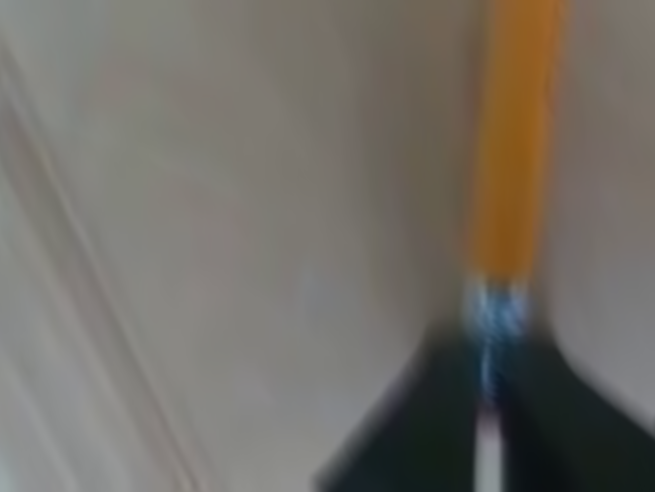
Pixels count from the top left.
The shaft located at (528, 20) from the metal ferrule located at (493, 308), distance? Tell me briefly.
About 3.4 centimeters, straight-line.
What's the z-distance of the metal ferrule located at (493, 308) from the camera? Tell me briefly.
10.1 centimeters.
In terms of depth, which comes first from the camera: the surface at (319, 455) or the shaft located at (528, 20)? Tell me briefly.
Closer: the shaft located at (528, 20)
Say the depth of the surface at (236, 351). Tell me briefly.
Somewhere near 10.6 centimeters.
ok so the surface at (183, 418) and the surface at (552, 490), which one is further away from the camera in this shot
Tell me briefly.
Looks like the surface at (183, 418).
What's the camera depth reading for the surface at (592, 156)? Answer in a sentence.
The surface at (592, 156) sits about 9.2 centimeters away.
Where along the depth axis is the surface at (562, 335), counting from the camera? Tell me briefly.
10.2 centimeters, roughly.
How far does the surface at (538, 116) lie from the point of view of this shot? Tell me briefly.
9.0 centimeters or so.
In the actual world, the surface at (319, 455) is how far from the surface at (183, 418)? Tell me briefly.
About 1.8 centimeters apart.
